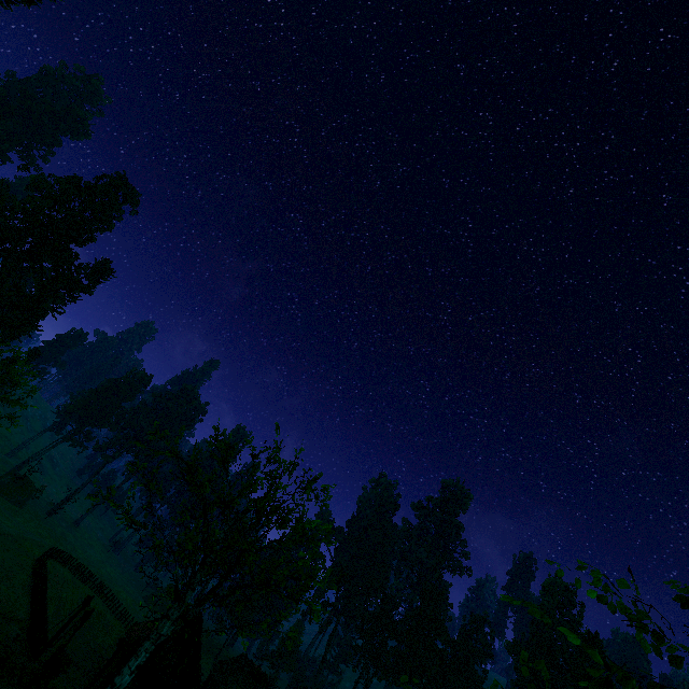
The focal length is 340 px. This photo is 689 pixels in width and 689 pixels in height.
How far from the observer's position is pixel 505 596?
441 centimetres

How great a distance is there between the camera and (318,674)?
197 ft

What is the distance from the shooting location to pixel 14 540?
35688 millimetres

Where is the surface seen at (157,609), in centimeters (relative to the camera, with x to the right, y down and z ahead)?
(-3650, 5185, 6731)

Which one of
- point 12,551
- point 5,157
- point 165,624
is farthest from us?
point 5,157

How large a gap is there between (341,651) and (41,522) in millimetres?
67654

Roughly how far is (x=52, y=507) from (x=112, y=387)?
88.0 ft

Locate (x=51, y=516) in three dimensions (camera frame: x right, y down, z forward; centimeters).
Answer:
(-5674, 3321, 6662)

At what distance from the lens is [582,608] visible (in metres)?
70.6

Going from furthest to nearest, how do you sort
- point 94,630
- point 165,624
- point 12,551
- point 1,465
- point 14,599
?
point 1,465, point 94,630, point 12,551, point 14,599, point 165,624

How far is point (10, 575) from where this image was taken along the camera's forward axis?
96.9 feet

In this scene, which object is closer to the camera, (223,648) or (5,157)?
(223,648)

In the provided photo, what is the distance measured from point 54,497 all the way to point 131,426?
79.2 ft

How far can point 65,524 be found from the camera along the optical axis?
7006cm

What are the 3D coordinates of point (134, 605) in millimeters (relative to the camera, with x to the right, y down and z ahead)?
(-36045, 44711, 59000)

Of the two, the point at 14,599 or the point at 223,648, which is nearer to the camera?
the point at 14,599

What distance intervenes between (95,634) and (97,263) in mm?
56601

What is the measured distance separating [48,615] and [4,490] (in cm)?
3210

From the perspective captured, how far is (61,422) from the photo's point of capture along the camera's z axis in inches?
3145

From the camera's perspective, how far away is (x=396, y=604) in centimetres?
6594

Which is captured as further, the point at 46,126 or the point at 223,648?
the point at 46,126

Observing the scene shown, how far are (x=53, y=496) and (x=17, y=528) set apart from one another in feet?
152

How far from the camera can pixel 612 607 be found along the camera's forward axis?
3.97 metres
